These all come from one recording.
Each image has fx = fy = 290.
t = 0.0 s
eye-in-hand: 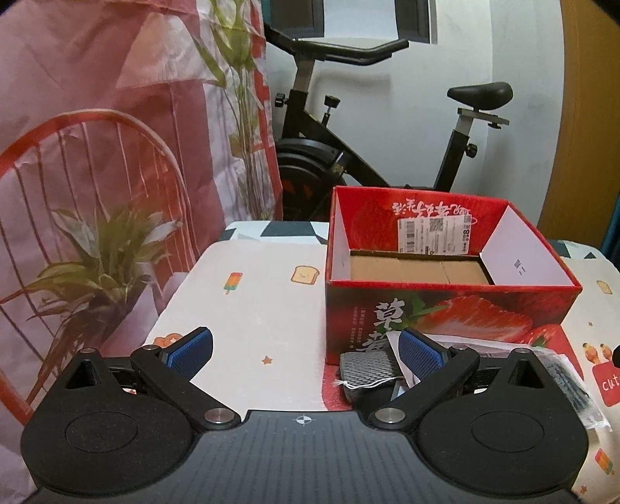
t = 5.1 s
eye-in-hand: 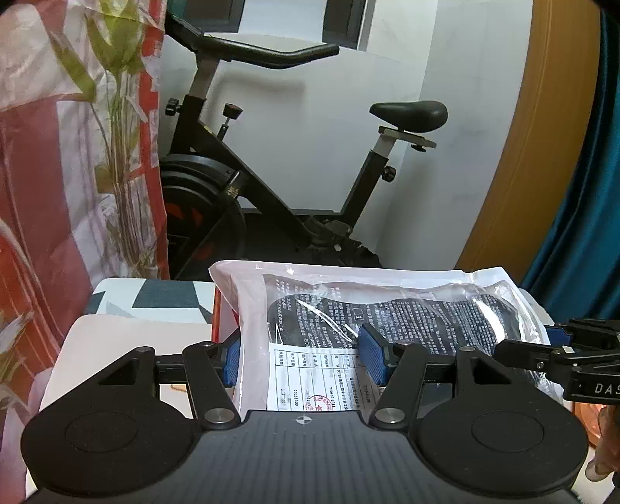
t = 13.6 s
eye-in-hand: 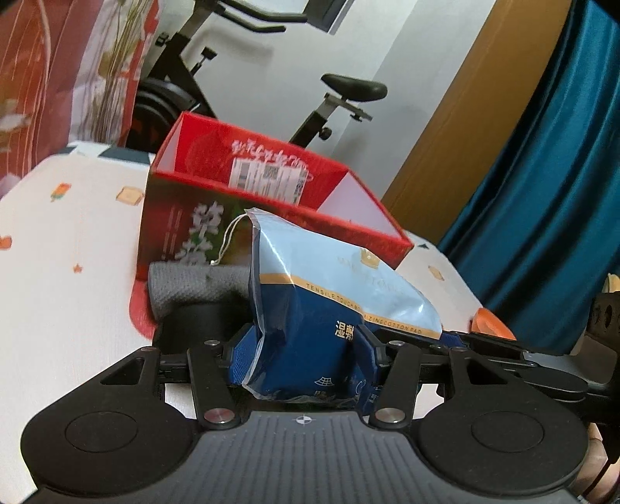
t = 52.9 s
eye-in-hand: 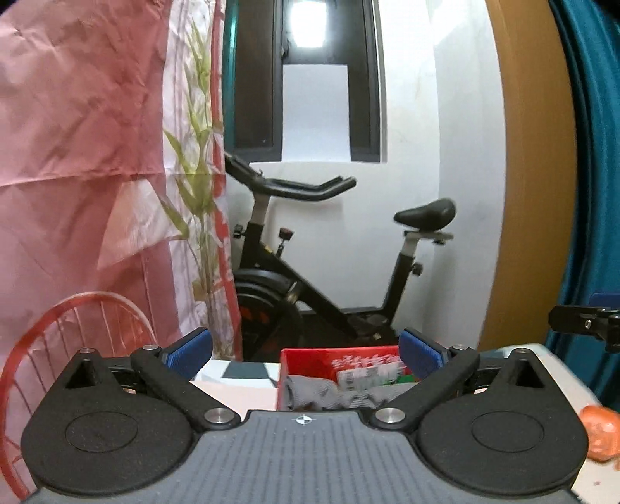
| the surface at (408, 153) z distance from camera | 121.5 cm |
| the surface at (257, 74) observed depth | 128.4 cm |
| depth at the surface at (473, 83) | 79.1 cm |
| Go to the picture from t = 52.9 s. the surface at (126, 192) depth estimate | 38.6 cm |
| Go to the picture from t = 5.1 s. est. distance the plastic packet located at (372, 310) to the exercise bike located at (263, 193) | 76.6 cm |
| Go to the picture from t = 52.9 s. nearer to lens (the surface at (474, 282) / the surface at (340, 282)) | the surface at (474, 282) |
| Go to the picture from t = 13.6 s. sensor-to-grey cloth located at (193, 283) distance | 24.8 cm |
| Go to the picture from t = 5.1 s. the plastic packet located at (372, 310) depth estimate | 16.5 cm |
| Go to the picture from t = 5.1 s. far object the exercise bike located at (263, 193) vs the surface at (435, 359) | the exercise bike located at (263, 193) |
